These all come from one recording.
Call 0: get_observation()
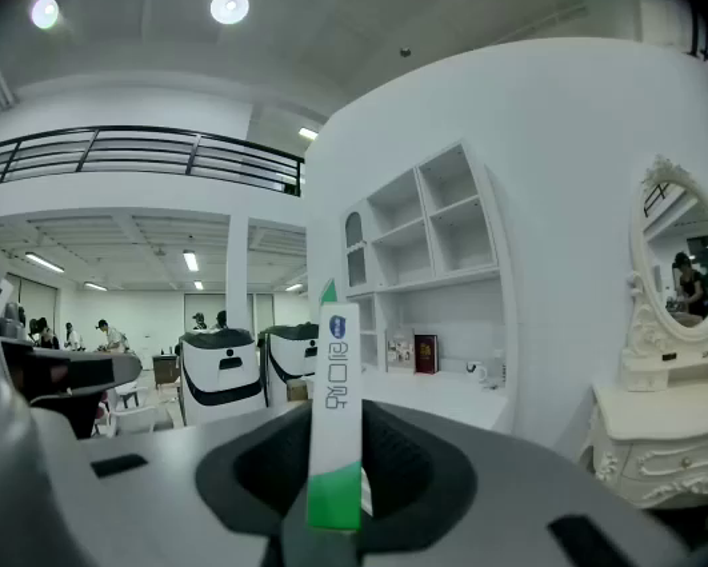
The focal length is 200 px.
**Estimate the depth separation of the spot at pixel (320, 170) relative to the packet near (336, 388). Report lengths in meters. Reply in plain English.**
The spot at pixel (320, 170) sits 2.40 m further back.

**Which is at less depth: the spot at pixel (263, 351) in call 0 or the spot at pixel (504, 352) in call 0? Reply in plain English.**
It looks like the spot at pixel (504, 352) in call 0 is nearer.

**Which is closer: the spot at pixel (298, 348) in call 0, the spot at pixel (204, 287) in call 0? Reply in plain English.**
Closer: the spot at pixel (298, 348) in call 0

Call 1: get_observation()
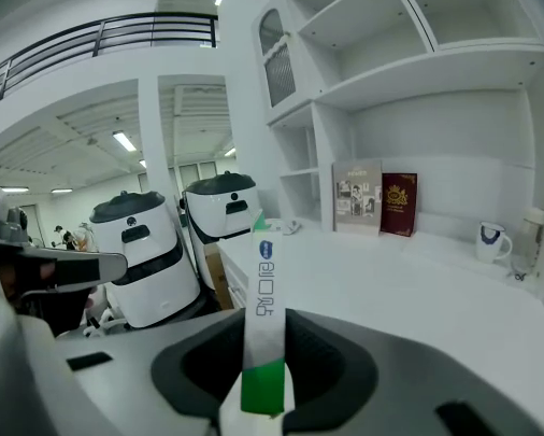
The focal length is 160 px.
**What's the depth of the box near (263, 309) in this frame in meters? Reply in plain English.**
That's 0.09 m.

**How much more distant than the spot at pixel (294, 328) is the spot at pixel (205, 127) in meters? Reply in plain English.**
It's 3.58 m farther away.

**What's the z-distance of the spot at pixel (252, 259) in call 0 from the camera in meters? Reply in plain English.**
The spot at pixel (252, 259) in call 0 sits about 4.08 m away.

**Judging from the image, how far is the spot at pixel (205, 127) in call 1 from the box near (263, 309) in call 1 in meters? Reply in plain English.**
About 4.58 m.

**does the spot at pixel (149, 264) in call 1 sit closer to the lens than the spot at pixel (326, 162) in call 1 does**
No.

